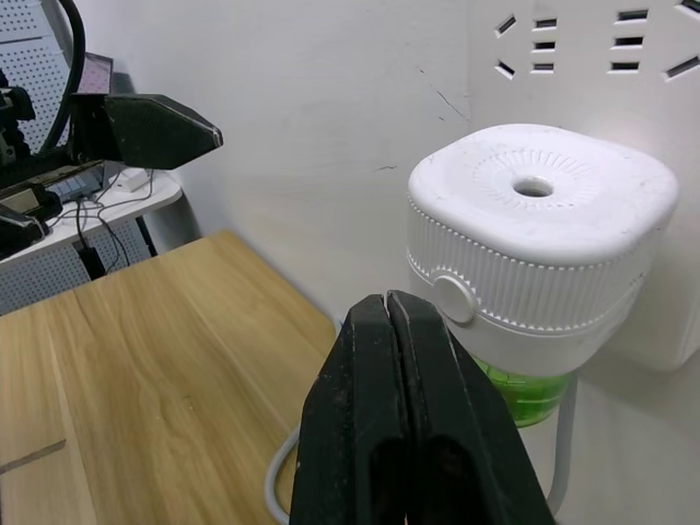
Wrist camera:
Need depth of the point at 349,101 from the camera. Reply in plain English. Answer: The range from the camera to the point at 349,101 is 27.8cm.
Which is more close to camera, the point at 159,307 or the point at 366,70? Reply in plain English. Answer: Measured from the camera, the closer of the point at 159,307 and the point at 366,70 is the point at 366,70.
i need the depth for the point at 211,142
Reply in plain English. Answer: The point at 211,142 has a depth from the camera of 15.2cm.
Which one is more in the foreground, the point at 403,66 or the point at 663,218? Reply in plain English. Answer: Comparing the point at 403,66 with the point at 663,218, the nearer to the camera is the point at 663,218.
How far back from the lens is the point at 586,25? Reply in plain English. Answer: The camera sees the point at 586,25 at a depth of 12.0cm.
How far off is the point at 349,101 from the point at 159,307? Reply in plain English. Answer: The point at 349,101 lies at a distance from the point at 159,307 of about 39.8cm.
